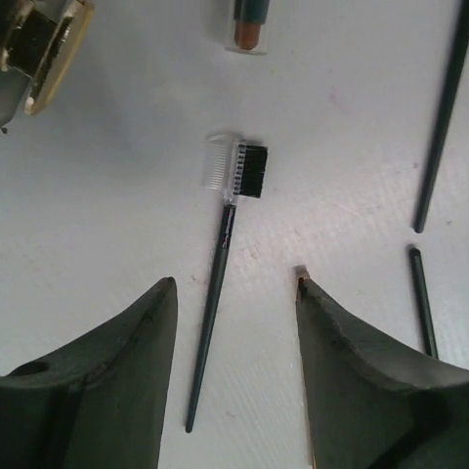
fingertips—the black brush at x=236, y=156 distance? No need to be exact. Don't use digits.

Six centimetres.

